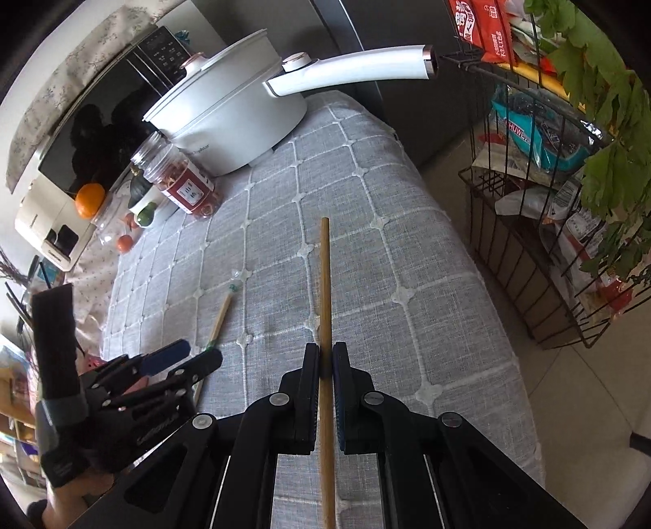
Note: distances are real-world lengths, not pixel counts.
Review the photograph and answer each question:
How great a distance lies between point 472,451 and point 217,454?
76 millimetres

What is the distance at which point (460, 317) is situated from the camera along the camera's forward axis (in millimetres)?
149

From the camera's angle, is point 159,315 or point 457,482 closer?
point 457,482

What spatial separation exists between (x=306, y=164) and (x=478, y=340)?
0.265 m

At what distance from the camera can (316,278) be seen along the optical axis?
211 mm

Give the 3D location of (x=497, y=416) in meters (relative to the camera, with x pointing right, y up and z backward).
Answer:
(0.103, -0.079, -0.112)

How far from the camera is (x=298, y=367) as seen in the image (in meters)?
0.185

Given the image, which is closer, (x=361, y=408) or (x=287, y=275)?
(x=361, y=408)

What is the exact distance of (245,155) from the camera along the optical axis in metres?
0.315

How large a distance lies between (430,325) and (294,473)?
14.5 centimetres

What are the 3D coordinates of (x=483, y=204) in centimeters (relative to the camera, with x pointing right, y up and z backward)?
(22.2, 11.7, -29.5)

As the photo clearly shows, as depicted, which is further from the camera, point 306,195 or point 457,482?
point 306,195

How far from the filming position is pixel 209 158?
0.303m

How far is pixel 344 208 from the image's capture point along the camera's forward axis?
0.229m

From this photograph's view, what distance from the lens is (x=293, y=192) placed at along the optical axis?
0.885ft

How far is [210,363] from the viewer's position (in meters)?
0.180

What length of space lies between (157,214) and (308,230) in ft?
1.053

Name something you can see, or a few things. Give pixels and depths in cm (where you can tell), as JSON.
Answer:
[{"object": "plain wooden chopstick", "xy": [325, 285]}, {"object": "white pot", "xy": [228, 122], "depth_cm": 25.8}]
